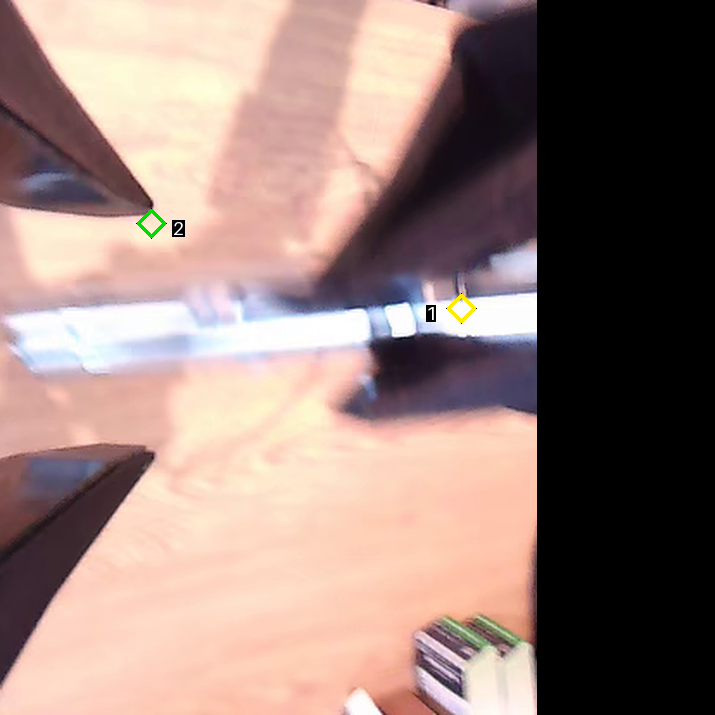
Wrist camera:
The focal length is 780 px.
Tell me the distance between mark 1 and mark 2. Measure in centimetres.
approximately 32.5 centimeters
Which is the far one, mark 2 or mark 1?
mark 2
